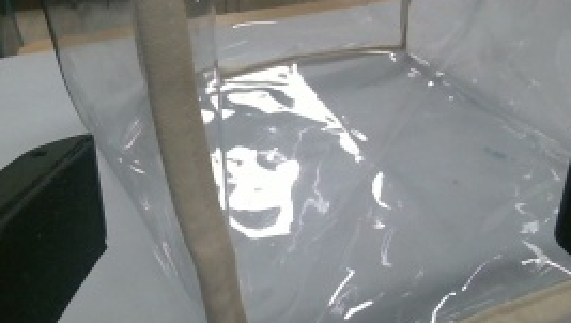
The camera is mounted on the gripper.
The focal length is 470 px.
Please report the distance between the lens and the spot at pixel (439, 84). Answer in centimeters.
32.6 cm
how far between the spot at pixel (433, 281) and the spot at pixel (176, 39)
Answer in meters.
0.139 m
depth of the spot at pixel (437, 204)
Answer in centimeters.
21.9 cm
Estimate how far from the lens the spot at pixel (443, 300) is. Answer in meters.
0.176 m
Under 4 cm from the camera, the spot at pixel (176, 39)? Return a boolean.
false
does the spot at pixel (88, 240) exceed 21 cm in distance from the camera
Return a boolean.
false
